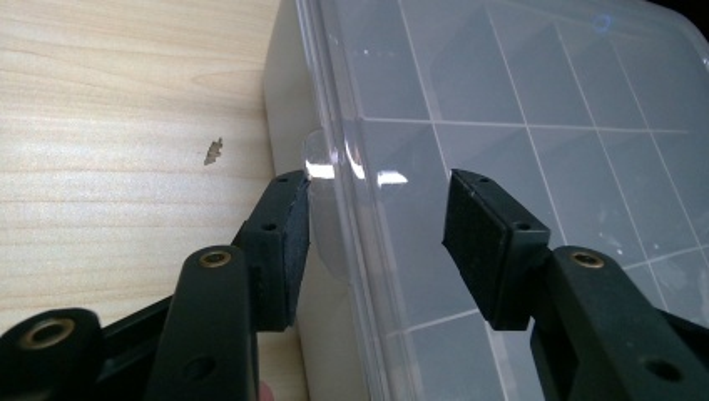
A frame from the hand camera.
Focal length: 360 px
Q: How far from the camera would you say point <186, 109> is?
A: approx. 17.5 cm
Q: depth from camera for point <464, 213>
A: approx. 9.5 cm
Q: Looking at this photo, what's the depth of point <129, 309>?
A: approx. 14.1 cm
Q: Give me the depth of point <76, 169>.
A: approx. 14.8 cm
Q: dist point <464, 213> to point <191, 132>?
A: approx. 13.7 cm
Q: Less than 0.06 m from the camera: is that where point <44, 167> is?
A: no
